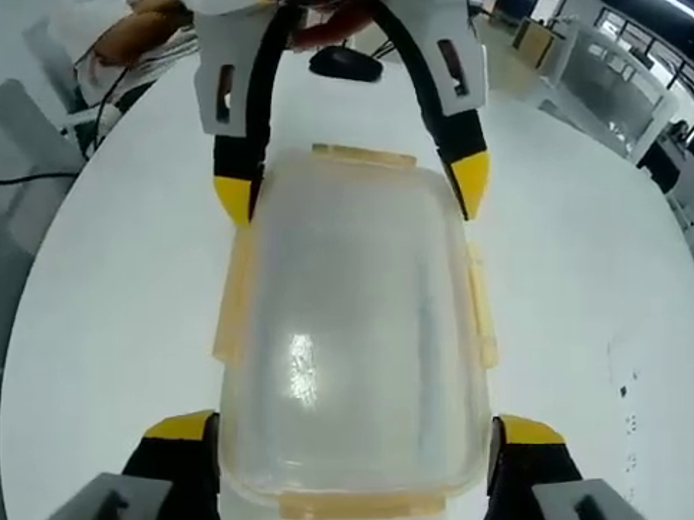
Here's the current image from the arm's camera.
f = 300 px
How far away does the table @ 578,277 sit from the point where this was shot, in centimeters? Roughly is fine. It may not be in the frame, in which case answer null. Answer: 25 cm
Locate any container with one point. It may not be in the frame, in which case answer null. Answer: 355,335
